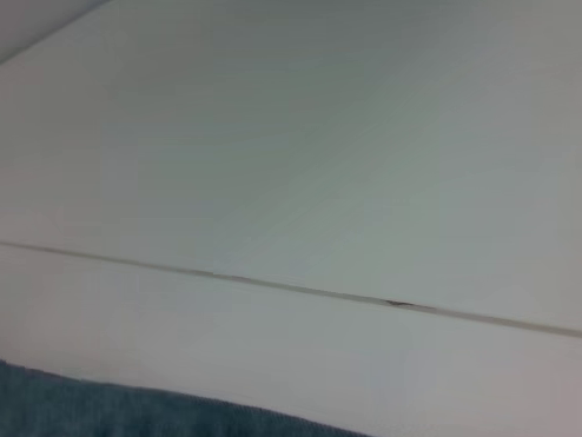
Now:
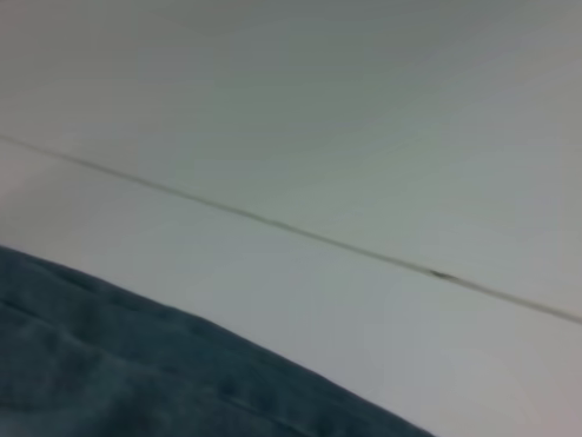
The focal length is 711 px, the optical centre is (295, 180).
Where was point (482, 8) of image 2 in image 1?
[417, 30]
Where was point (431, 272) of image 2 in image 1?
[389, 303]
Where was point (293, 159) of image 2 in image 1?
[247, 210]
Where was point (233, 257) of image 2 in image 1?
[195, 320]
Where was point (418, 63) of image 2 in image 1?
[361, 93]
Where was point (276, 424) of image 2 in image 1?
out of view
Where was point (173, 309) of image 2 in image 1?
[138, 384]
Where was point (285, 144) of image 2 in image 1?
[238, 196]
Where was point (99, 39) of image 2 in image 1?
[50, 120]
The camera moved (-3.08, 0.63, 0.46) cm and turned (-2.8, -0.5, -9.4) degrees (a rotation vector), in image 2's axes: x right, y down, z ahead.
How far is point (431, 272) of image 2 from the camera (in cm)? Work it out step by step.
Match in image 1: (389, 303)
Lens distortion: small
Without the rotation = (389, 303) rotated by (2.8, 0.5, 9.4) degrees = (376, 282)
Disparity in x = 376 - 431 = -55 px
Pixels from centre = 376 - 295 = 81 px
Depth = (focal length · move right - pixels from centre · move ahead) / disparity = (711 · (-3.08) - 81 · 0.46) / (-55) = (-2189.88 - 37.26) / (-55) = -2227.14 / (-55) = 40.5 cm
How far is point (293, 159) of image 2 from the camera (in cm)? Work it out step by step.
Match in image 1: (247, 210)
Lens distortion: small
Without the rotation = (247, 210) rotated by (2.8, 0.5, 9.4) degrees = (252, 168)
Disparity in x = 252 - 293 = -41 px
Pixels from centre = 252 - 295 = -43 px
Depth = (focal length · move right - pixels from centre · move ahead) / disparity = (711 · (-3.08) - (-43) · 0.46) / (-41) = (-2189.88 - (-19.78)) / (-41) = -2170.1 / (-41) = 52.9 cm
